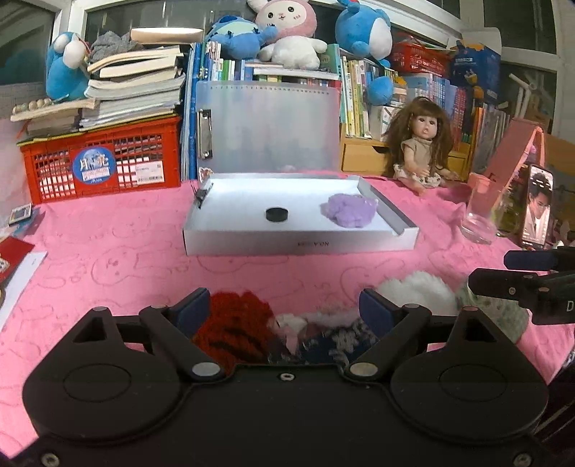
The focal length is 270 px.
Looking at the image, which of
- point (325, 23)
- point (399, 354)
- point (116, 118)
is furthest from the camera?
point (325, 23)

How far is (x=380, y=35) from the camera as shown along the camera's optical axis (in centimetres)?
55.6

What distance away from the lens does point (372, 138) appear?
685 mm

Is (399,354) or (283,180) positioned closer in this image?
(399,354)

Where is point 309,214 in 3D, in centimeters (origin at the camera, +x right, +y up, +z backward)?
(3.4, 3.1, -42.7)

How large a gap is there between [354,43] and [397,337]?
0.718 meters

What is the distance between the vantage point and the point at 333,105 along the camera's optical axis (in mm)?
565

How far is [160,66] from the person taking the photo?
392mm

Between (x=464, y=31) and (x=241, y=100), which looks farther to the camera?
(x=464, y=31)

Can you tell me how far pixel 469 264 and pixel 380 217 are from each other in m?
0.169

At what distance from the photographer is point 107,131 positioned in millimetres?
410

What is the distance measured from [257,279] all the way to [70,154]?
491 millimetres

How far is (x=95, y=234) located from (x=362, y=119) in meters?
0.685

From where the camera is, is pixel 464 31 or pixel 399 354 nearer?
pixel 399 354

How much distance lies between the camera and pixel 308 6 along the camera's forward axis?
1.705ft

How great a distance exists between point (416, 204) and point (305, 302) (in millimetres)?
386

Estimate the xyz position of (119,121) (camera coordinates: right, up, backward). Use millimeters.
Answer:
(-318, 210, -403)

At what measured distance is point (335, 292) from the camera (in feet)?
0.894

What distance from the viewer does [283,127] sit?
556mm

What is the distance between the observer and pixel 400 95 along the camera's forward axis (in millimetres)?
623

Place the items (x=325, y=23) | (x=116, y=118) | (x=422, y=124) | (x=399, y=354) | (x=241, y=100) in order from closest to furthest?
(x=399, y=354)
(x=116, y=118)
(x=241, y=100)
(x=422, y=124)
(x=325, y=23)

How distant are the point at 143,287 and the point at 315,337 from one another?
187 millimetres

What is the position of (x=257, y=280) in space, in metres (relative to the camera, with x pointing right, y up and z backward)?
(-0.031, -0.050, -0.281)
